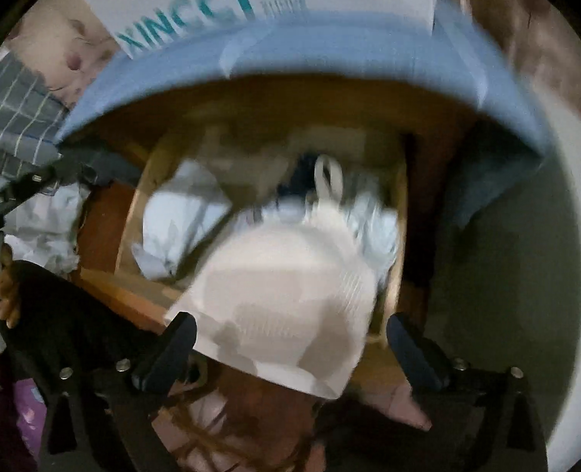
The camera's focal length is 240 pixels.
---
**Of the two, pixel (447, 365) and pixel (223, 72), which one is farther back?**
pixel (223, 72)

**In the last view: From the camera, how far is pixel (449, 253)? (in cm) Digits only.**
19.6

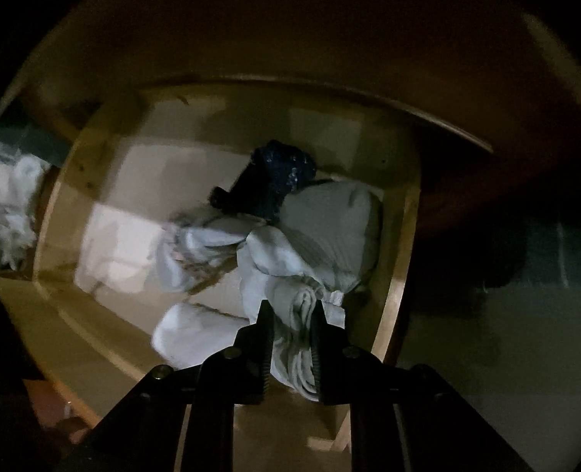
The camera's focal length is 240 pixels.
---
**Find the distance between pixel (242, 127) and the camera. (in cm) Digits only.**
23.2

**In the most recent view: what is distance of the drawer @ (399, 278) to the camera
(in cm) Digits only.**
12.7

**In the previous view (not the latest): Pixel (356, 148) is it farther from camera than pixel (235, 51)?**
yes

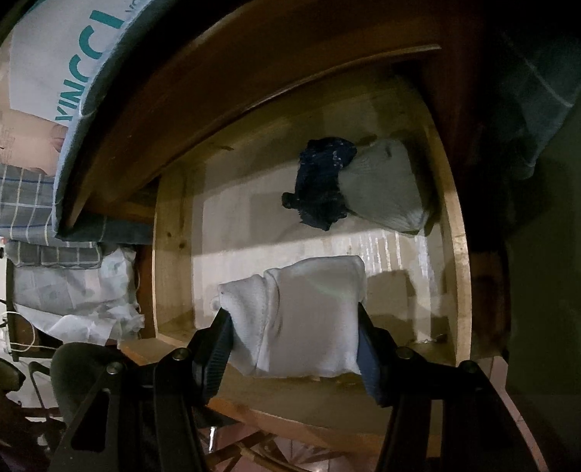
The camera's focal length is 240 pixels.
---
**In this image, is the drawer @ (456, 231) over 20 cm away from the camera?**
no

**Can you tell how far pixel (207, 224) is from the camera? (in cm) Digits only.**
32.8

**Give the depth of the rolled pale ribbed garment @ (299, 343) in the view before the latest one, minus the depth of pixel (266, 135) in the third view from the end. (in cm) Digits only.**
-24.6

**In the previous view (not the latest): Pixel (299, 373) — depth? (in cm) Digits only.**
10.7

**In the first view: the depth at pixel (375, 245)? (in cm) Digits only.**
20.1

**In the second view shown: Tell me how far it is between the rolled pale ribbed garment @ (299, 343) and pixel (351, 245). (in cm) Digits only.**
7.9

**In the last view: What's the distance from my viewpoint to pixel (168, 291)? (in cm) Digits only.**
29.4

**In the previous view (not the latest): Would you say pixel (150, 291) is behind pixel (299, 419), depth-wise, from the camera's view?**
yes

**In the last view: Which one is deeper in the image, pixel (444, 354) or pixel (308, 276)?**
pixel (444, 354)

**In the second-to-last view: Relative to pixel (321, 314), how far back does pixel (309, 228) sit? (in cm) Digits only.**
5.8

